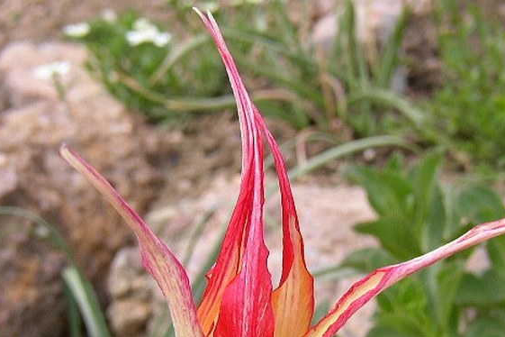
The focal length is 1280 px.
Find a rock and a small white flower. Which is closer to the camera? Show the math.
Rock: at (201, 248), depth ≈ 59.2 cm
Small white flower: at (146, 34), depth ≈ 72.8 cm
Depths: 59.2 < 72.8
Answer: rock
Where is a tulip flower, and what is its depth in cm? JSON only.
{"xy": [245, 296], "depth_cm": 28.3}
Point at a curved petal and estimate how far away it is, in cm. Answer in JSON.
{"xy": [250, 273], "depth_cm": 28.3}
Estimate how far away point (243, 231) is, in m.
0.288
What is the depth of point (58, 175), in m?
0.655
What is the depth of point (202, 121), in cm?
72.3
